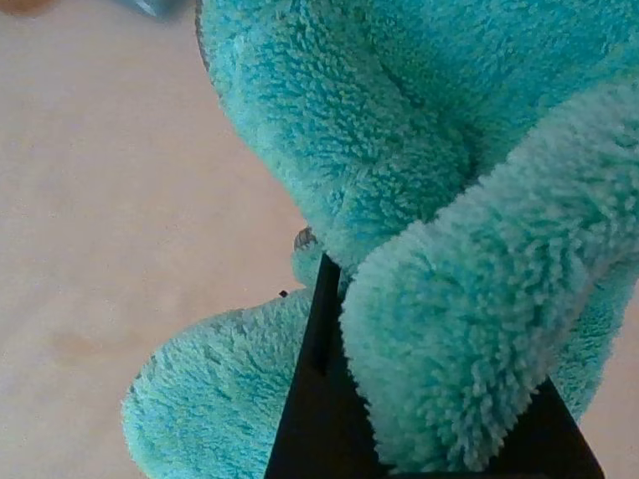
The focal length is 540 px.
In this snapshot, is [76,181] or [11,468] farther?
[76,181]

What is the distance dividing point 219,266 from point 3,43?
0.301 metres

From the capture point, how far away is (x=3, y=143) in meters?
0.449

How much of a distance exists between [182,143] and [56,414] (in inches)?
8.54

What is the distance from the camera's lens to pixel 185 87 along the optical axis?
47.0cm

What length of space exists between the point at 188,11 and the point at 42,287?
0.925ft

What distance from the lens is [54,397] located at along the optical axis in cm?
36.0

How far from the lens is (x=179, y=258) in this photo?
15.75 inches

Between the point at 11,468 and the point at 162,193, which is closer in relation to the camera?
the point at 11,468

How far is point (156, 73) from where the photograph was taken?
1.567 ft

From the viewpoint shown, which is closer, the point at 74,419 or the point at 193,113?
the point at 74,419

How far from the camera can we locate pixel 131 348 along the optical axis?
0.372 meters

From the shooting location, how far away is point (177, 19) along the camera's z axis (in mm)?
506

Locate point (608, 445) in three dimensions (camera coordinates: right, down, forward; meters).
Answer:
(0.193, 0.138, 0.345)

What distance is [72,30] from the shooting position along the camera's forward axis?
0.503 m

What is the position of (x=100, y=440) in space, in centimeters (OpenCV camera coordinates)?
(-13.6, 12.5, 34.7)

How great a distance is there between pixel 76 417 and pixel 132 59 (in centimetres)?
30.2
